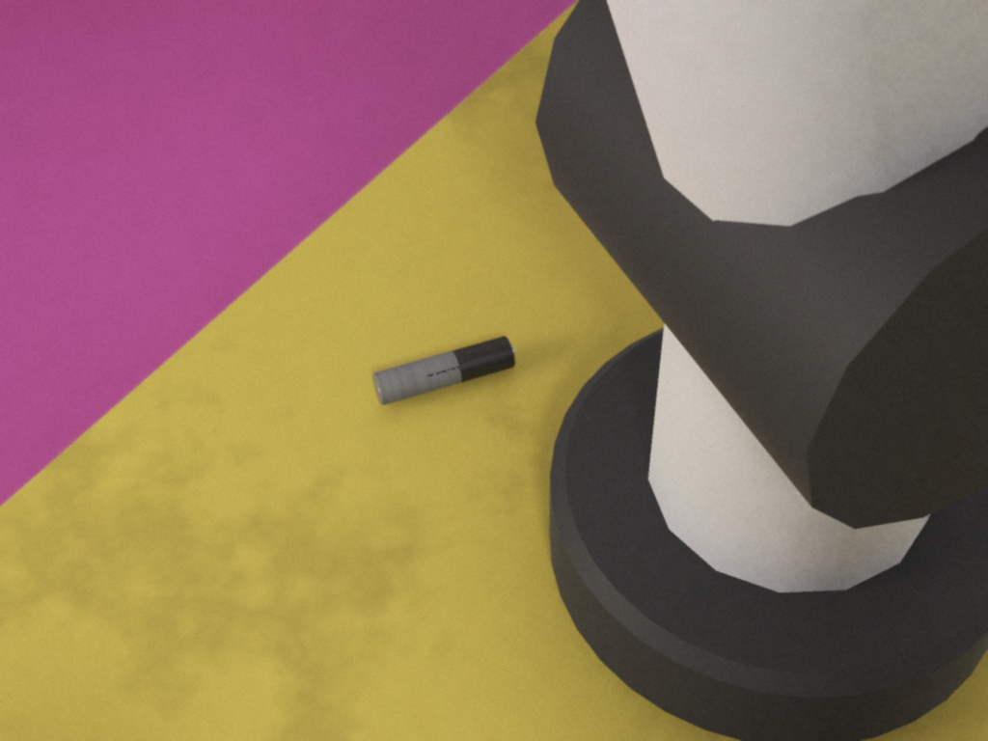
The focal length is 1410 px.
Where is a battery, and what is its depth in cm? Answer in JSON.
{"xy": [444, 370], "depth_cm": 43.4}
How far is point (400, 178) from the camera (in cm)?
50.6
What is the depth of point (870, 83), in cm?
21.8
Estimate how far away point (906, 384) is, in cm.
25.4
